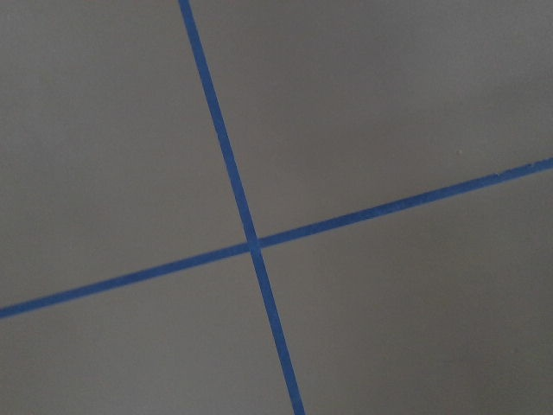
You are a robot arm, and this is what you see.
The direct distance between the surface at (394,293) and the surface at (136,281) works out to 0.243 m.
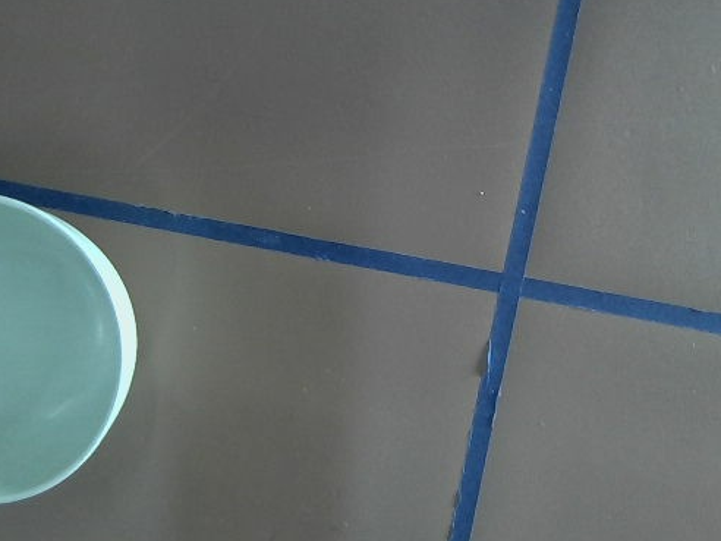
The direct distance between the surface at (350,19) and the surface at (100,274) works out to 0.170 m.
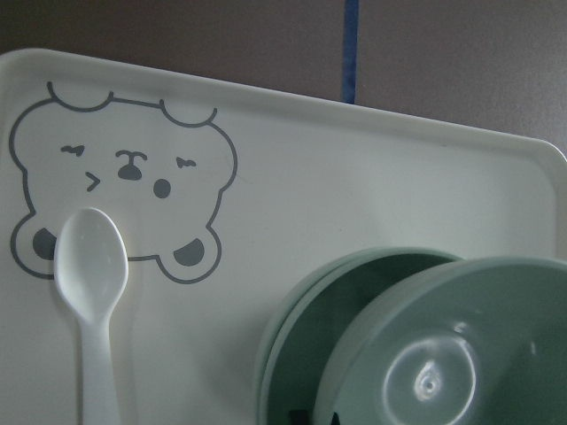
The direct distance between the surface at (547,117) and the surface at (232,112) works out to 0.243 m.
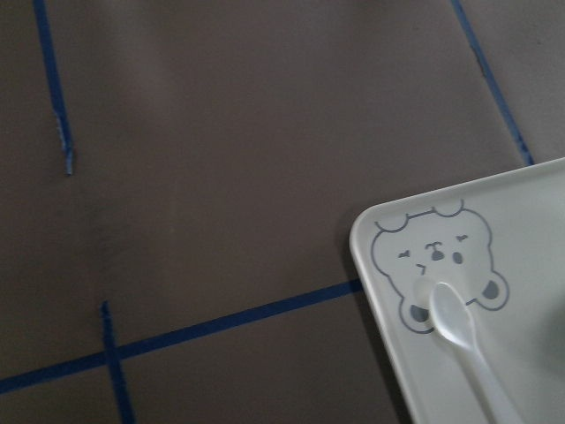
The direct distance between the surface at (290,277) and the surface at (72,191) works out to 0.196 m.
